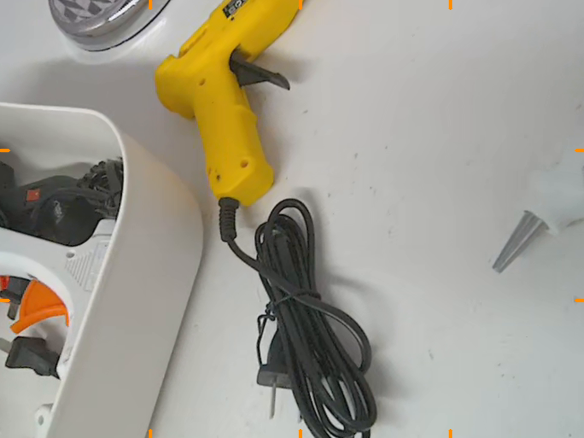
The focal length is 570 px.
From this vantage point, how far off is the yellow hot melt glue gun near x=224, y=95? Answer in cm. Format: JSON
{"result_cm": 30.7}

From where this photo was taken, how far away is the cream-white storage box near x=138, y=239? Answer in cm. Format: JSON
{"result_cm": 25.9}

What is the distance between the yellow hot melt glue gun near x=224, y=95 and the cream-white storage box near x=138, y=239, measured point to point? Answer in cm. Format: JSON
{"result_cm": 9.3}

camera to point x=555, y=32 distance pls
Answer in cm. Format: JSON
{"result_cm": 27.0}

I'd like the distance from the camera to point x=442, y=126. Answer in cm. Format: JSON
{"result_cm": 27.7}

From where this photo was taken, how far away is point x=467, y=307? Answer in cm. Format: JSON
{"result_cm": 25.0}

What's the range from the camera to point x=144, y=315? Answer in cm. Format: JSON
{"result_cm": 26.9}

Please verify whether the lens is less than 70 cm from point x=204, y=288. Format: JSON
{"result": true}

